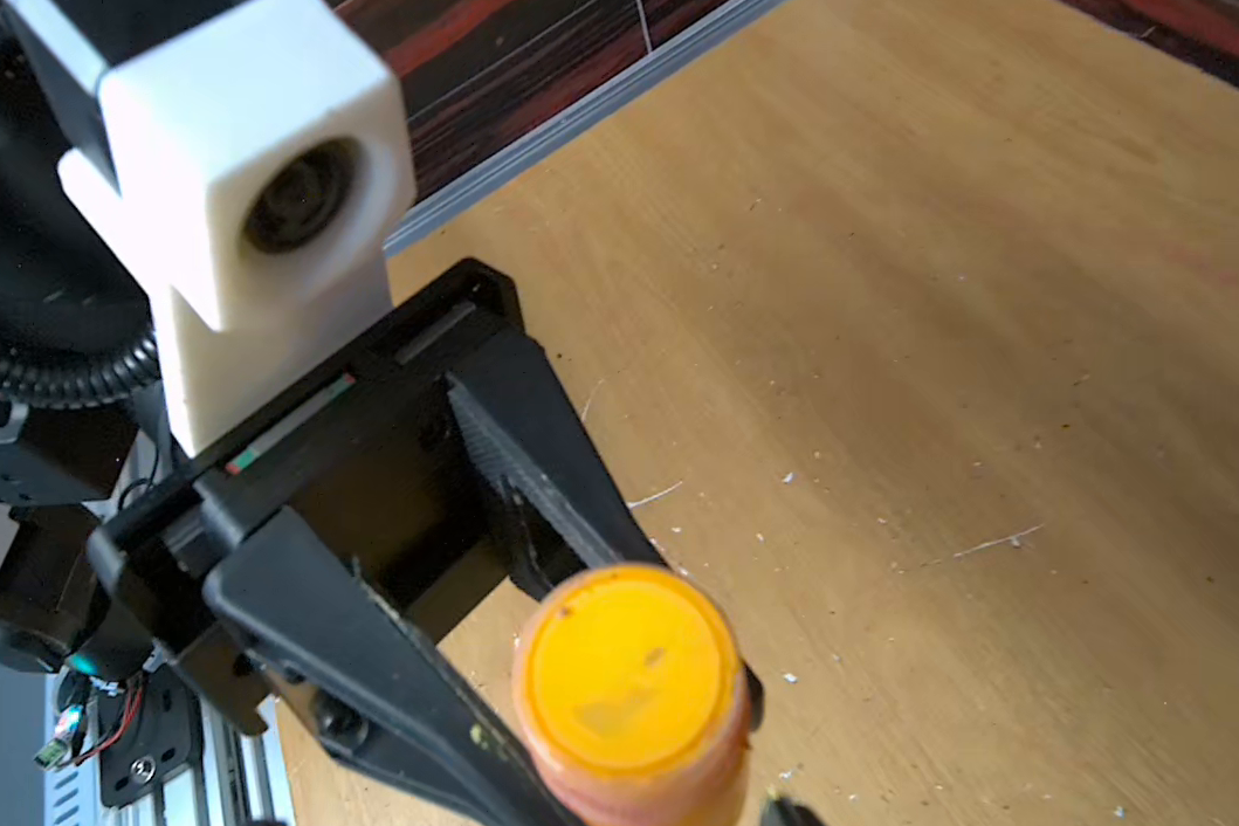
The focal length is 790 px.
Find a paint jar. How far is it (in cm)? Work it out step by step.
Position in the image: (642, 804)
Edge pixels: (538, 769), (746, 665)
Apparent size = sqrt((746 - 538)**2 + (769 - 665)**2) = 233 px
Actual size ~ 3.3 cm
Distance = focal length * actual size / apparent size = 790 * 3.3 / 233 = 11.2 cm
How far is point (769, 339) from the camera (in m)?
0.506
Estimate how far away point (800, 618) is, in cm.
41.3
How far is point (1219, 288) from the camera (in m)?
0.417
